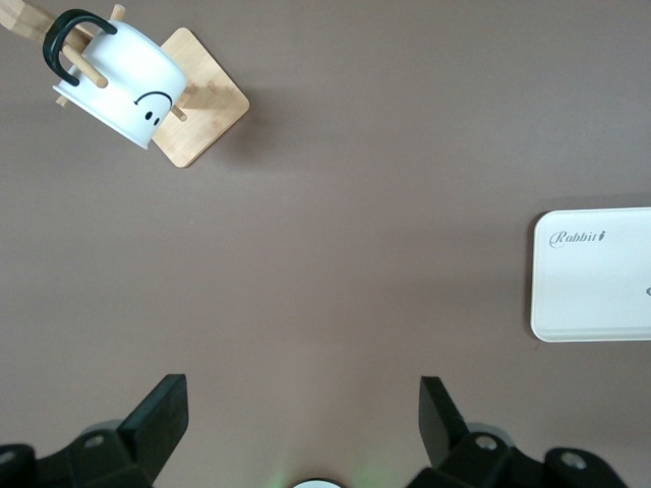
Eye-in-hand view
Input: fingers to the cup how far
Report lengths in centimeters.
Output: 34.0 centimetres
